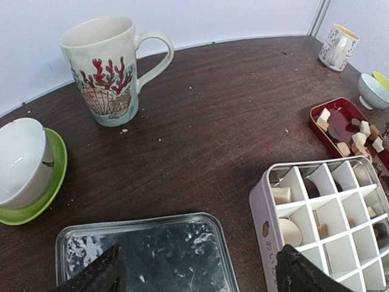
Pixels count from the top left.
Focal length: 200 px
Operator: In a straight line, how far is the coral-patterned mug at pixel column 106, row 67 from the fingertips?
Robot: 20cm.
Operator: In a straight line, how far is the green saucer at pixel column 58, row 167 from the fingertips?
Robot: 23cm.
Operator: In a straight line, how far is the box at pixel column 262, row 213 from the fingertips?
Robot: 13cm.
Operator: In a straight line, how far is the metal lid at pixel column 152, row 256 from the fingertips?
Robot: 12cm.
